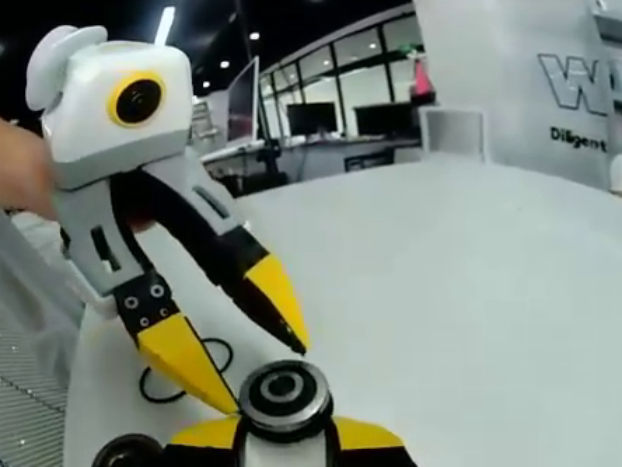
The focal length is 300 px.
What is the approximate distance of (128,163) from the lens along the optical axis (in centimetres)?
11.4

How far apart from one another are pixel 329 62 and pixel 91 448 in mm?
4313

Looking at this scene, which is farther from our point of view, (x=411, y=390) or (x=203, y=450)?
(x=411, y=390)

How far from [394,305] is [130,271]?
173 mm

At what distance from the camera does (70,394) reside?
0.13m

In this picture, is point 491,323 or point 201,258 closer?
point 201,258

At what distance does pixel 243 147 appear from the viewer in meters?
0.70

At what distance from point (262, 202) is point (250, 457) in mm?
491

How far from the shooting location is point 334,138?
260.1 cm

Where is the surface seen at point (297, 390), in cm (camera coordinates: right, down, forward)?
(-0.5, 6.7, 11.4)

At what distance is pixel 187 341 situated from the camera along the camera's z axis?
0.10 metres

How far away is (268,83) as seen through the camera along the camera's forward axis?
14.460 ft

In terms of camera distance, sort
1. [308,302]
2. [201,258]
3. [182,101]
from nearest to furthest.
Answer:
[182,101]
[201,258]
[308,302]

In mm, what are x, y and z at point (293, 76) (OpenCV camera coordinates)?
(-217, -2428, 4101)

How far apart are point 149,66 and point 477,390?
216mm

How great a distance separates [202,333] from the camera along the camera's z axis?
19.4 centimetres

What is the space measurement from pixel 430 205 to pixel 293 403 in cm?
40.6

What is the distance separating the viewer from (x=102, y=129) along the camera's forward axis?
0.299 feet

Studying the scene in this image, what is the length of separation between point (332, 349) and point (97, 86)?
7.13 inches

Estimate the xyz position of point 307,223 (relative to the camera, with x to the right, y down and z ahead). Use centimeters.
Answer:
(-0.5, -1.3, 40.7)

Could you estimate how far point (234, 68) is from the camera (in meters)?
3.87

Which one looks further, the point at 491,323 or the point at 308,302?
the point at 308,302

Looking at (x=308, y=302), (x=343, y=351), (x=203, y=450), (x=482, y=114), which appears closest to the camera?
(x=203, y=450)
